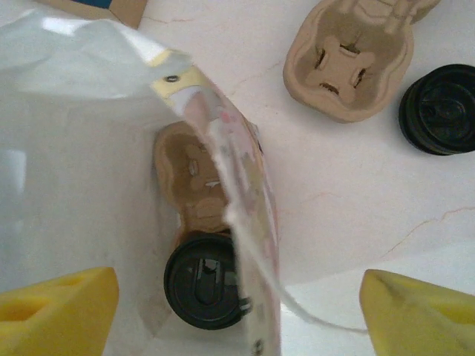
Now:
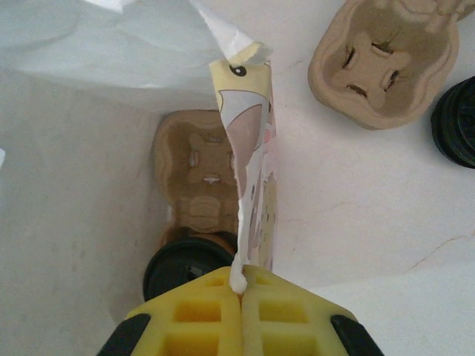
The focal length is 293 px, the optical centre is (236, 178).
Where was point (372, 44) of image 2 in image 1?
[340, 45]
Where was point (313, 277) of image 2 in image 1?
[299, 264]
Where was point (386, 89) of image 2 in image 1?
[355, 86]
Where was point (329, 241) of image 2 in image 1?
[312, 230]
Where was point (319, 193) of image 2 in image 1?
[301, 185]
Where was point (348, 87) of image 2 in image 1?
[321, 85]
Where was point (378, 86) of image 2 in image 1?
[347, 83]
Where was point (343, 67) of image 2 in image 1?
[315, 68]
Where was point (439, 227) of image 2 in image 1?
[413, 211]
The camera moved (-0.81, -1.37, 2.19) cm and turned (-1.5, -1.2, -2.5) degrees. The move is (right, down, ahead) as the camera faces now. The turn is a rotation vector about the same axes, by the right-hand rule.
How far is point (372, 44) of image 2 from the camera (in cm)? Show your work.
Same point in image 1: (340, 45)
Lens distortion: small
With the camera's turn undone = (340, 45) rotated by (1.5, 1.2, 2.5) degrees = (354, 39)
Shift in x = 354 - 372 = -18 px
Pixels from centre = 354 - 236 = 118 px
Depth = (focal length × move right - pixels from centre × move ahead) / shift = (293 × (-0.81) - 118 × 2.19) / (-18) = (-237.33 - 258.42) / (-18) = -495.75 / (-18) = 27.5 cm
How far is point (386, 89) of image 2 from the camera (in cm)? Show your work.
Same point in image 1: (355, 86)
Lens distortion: small
With the camera's turn undone = (355, 86) rotated by (1.5, 1.2, 2.5) degrees = (367, 82)
Shift in x = 367 - 386 = -19 px
Pixels from centre = 367 - 236 = 131 px
Depth = (focal length × move right - pixels from centre × move ahead) / shift = (293 × (-0.81) - 131 × 2.19) / (-19) = (-237.33 - 286.89) / (-19) = -524.22 / (-19) = 27.6 cm
